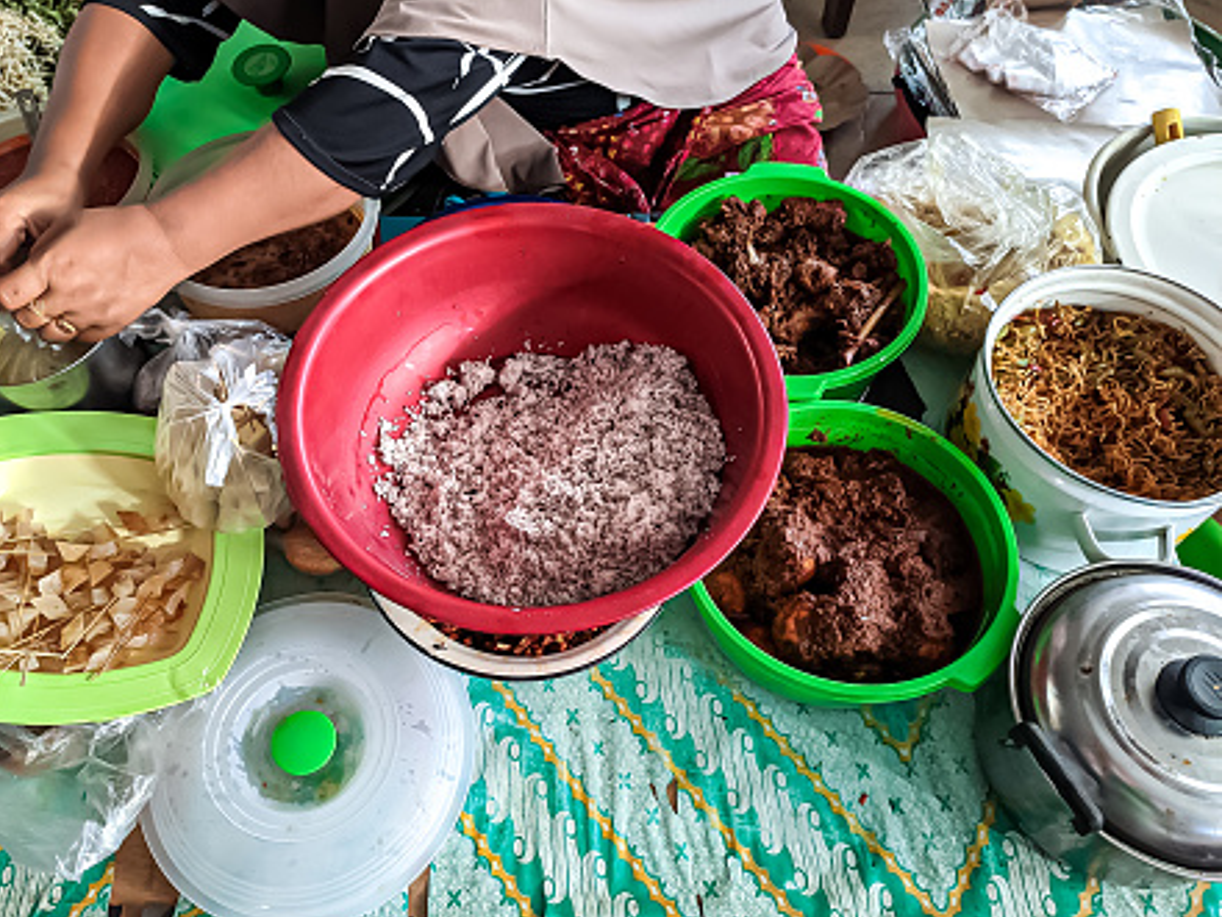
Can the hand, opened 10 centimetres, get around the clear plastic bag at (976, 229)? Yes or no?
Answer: no
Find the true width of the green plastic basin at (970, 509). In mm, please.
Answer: around 248 millimetres
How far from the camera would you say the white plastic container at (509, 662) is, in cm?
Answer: around 73.7 centimetres
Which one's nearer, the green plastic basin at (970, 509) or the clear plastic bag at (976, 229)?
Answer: the green plastic basin
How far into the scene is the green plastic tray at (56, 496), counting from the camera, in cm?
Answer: around 81.9 centimetres
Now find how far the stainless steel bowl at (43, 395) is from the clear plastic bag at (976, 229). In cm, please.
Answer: around 81.9 centimetres
